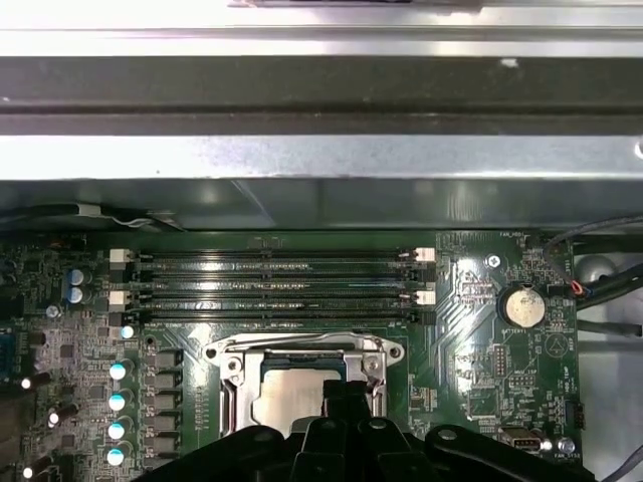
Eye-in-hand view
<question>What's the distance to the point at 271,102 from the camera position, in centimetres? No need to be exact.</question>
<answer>6 centimetres</answer>
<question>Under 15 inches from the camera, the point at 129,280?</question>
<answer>yes</answer>
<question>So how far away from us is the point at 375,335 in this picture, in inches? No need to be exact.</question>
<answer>8 inches</answer>
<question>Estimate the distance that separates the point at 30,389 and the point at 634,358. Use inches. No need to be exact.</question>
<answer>13 inches</answer>
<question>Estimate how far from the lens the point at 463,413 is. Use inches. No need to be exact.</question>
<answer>8 inches</answer>
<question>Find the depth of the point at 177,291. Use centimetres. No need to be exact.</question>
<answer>20 centimetres</answer>
